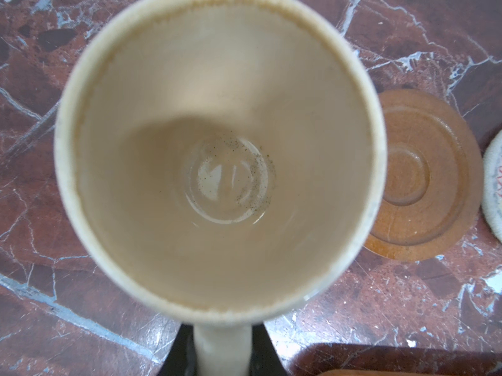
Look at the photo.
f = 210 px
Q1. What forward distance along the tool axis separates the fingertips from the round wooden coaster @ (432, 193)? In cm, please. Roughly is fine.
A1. around 7 cm

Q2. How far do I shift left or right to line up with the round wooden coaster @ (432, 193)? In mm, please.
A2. right 148 mm

